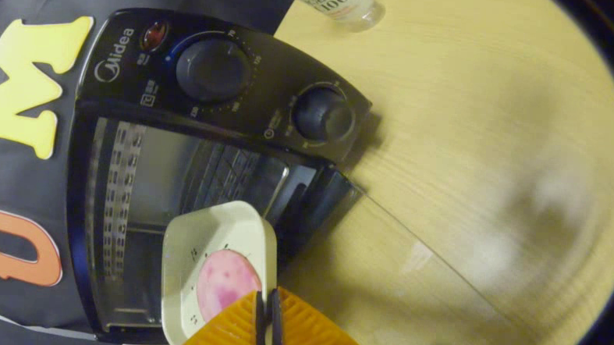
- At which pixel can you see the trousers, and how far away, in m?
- Not in frame.
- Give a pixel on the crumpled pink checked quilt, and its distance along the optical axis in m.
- Not visible.
- How far is point <395, 315> away from point <321, 216>?
- Around 0.107 m.
- depth of the pink food
- Around 0.151 m.
- What is the depth value of point <446, 140>?
- Around 0.159 m.
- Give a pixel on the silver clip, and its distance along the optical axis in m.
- Not visible.
